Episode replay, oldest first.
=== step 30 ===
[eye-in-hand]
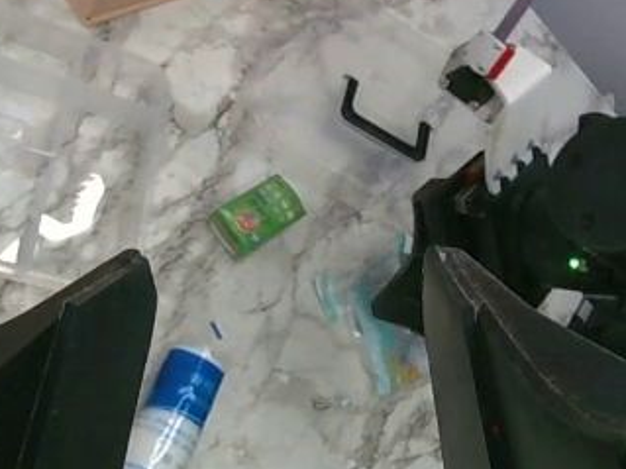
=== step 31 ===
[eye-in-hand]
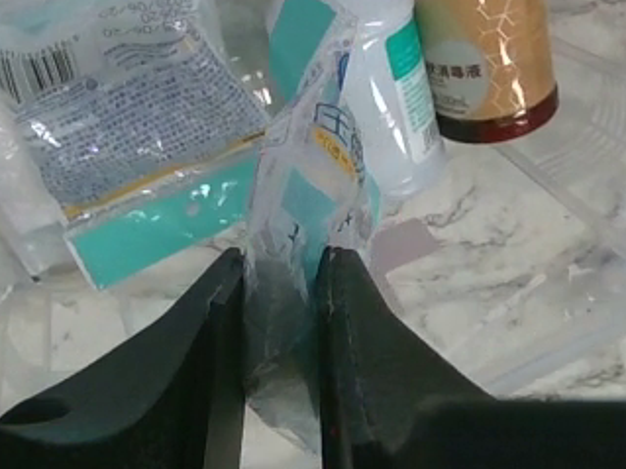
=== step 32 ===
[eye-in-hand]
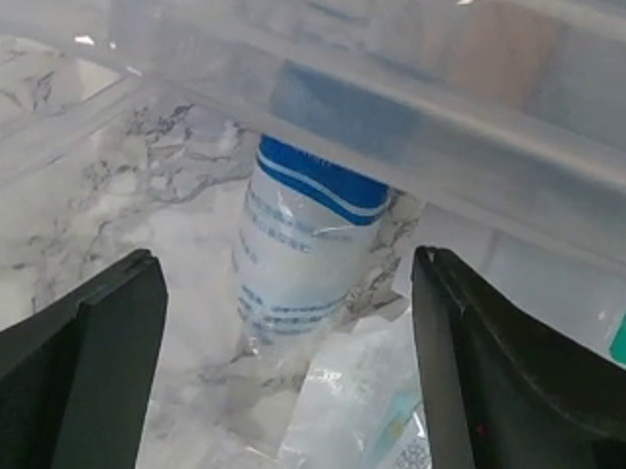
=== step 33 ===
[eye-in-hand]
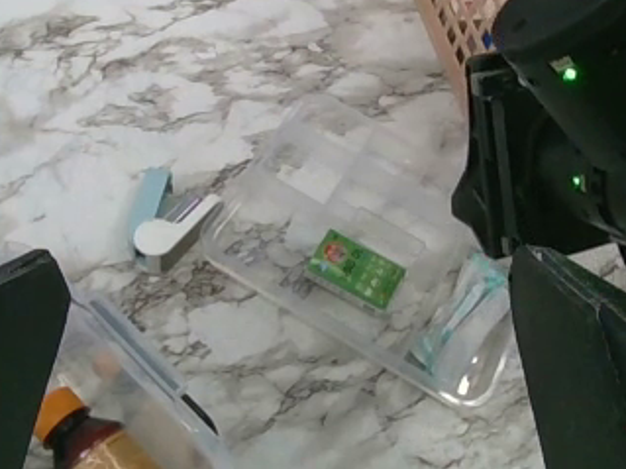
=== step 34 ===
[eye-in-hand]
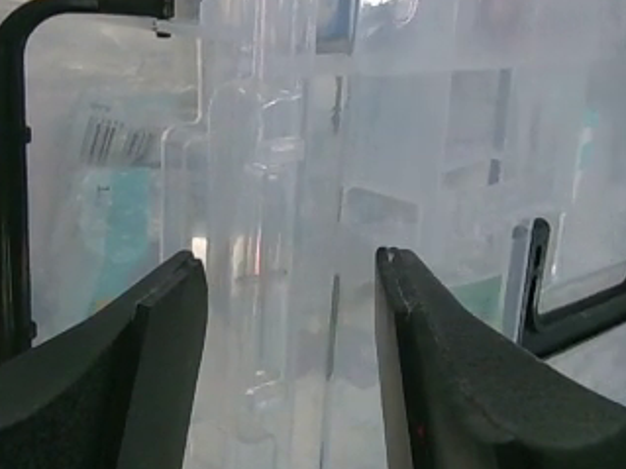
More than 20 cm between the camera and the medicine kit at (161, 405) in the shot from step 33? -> Yes
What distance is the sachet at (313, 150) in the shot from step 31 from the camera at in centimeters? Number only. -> 14.4
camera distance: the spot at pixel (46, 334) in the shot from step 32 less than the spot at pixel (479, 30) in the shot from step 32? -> Yes
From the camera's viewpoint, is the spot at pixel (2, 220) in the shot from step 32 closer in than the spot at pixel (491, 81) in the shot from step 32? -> No
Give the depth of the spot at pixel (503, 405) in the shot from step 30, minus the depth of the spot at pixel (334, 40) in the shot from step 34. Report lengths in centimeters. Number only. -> -5.9
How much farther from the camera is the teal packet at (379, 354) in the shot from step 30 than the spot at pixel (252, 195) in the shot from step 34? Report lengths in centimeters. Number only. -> 37.6
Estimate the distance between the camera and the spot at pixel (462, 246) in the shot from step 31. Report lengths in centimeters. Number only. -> 32.6
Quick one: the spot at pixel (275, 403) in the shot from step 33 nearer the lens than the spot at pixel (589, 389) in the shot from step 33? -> No
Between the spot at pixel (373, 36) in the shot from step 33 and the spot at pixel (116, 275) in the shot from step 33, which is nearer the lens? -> spot at pixel (116, 275) in the shot from step 33
